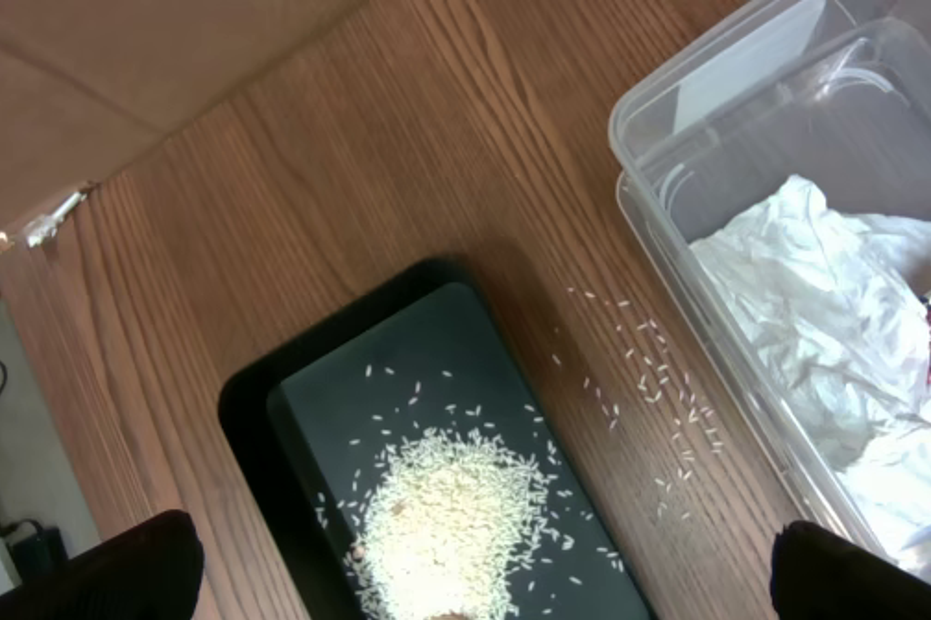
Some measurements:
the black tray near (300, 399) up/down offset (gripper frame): 148 mm down
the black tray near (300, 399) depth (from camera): 409 mm
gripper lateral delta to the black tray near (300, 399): 129 mm left
